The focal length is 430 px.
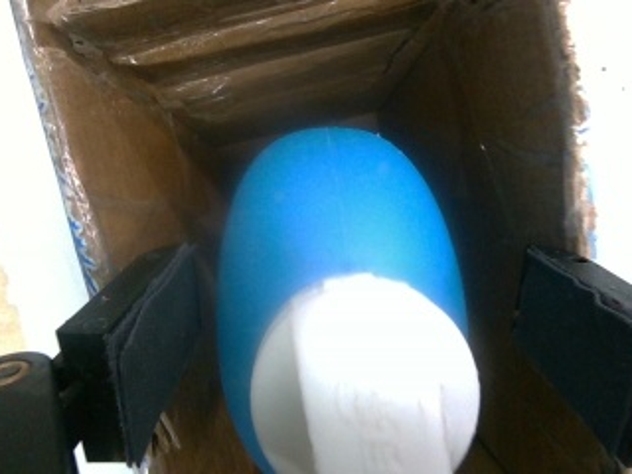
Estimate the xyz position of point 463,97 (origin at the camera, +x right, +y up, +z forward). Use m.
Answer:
(0.044, 0.042, 0.128)

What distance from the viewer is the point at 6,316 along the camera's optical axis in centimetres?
26.1

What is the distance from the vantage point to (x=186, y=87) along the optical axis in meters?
0.14

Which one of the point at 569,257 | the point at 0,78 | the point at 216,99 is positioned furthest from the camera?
the point at 0,78

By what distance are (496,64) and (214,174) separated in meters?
0.13

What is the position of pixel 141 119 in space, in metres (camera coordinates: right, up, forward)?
(-0.050, 0.034, 0.123)

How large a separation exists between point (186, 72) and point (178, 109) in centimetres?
2.2

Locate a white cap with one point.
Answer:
[364, 382]

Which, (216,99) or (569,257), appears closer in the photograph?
(569,257)

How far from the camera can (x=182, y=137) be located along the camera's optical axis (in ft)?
0.52

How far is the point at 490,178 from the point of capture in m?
0.12

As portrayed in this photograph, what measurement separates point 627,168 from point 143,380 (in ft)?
0.97

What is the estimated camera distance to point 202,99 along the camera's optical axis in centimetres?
15.4

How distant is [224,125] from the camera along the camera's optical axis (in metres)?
0.19

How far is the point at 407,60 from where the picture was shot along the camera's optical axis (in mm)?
159

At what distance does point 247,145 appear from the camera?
0.23m

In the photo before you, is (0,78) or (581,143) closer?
(581,143)

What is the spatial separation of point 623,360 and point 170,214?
11.5 centimetres

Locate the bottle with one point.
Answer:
(340,220)
